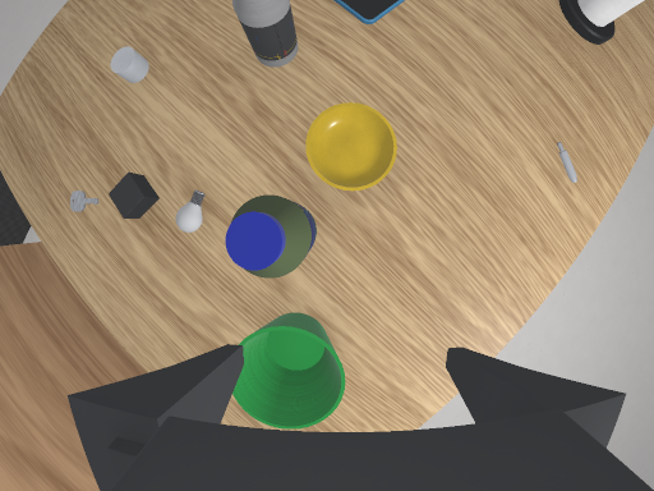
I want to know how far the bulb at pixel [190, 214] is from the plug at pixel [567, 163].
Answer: 15.2 in
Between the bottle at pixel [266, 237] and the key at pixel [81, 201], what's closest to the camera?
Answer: the bottle
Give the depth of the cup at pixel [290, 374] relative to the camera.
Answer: 12.2 in
